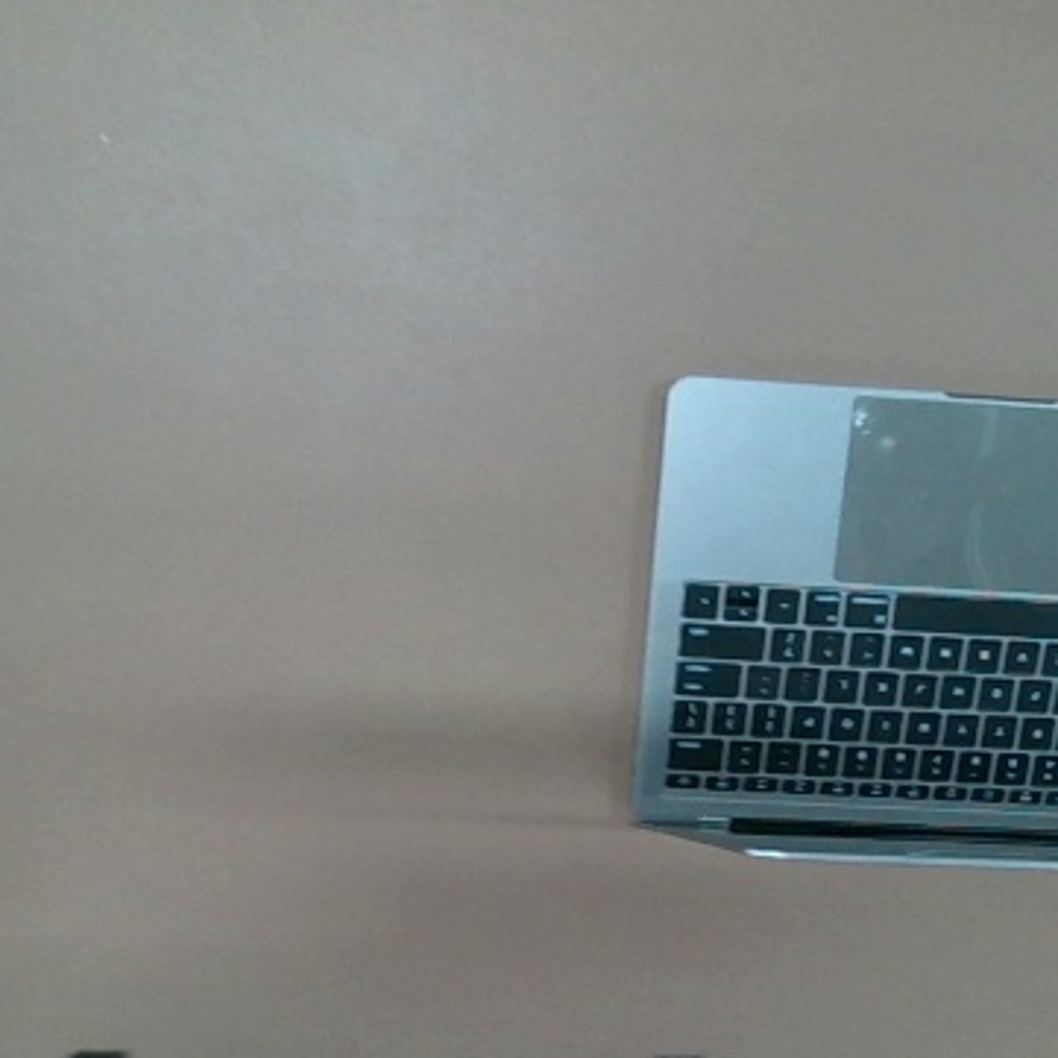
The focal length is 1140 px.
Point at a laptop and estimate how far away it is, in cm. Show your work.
Pixel: (965, 628)
Endpoints: (1011, 864), (1031, 399)
Span in the image = √((1031 − 1011)² + (864 − 399)²) = 465 px
Real span ≈ 22.1 cm
Depth = focal length × real span / span in the image = 1140 × 22.1 / 465 = 54.2 cm
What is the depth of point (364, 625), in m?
0.53
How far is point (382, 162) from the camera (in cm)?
48.7
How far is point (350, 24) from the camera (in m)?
0.47
